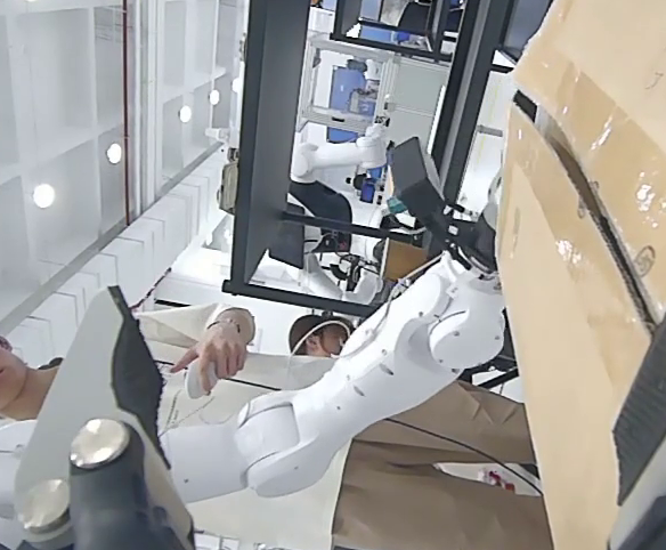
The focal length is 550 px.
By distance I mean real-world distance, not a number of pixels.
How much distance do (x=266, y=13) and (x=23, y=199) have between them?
543.9 cm

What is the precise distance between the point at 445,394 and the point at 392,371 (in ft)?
1.323

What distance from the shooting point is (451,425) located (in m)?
0.952

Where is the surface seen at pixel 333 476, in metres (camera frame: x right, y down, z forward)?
(0.001, 0.354, 0.987)

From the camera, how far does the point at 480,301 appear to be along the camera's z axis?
0.526 metres

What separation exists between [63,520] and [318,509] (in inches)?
37.65

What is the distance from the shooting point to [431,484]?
0.999 meters

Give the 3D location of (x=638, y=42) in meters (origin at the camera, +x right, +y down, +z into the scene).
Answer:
(0.111, -0.083, 0.183)

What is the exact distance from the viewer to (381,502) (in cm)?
97.9

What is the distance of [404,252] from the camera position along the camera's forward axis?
958 millimetres

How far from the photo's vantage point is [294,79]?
0.942 metres

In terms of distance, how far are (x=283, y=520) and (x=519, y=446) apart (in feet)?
1.349

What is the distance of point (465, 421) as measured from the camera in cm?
94.9

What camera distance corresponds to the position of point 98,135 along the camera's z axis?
613.5 cm

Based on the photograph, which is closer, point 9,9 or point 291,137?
point 291,137

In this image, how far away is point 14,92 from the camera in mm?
5224

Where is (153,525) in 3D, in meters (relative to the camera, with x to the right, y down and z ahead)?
(-0.022, 0.032, 0.076)

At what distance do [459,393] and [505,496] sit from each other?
22.0 cm

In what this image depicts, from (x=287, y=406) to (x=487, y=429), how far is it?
1.374 feet
